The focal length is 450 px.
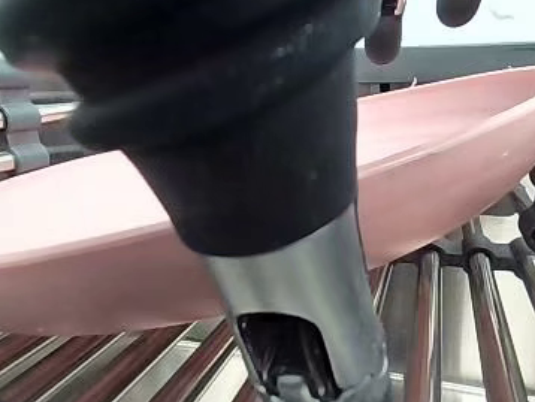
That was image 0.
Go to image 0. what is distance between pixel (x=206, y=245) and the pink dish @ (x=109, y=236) 21mm
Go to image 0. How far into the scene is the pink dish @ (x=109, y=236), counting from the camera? 77mm
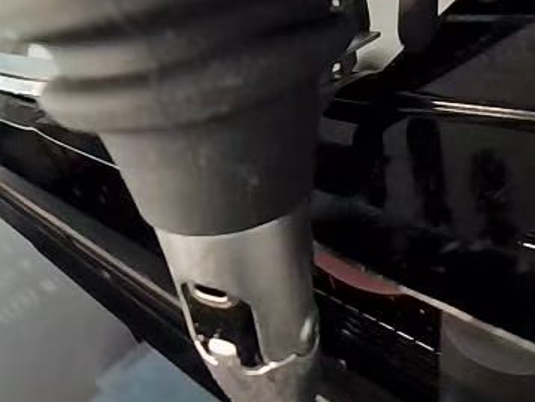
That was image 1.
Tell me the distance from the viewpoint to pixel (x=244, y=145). 62mm
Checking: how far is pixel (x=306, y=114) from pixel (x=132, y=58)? 23mm
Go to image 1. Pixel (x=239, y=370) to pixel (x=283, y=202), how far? 34mm
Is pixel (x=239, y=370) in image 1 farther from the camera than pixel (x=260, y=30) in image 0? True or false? true
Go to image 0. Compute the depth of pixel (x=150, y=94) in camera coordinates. 52mm
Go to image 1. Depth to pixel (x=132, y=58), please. 55mm
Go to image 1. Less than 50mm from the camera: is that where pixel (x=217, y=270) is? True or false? false
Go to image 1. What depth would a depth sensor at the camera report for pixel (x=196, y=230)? 67mm
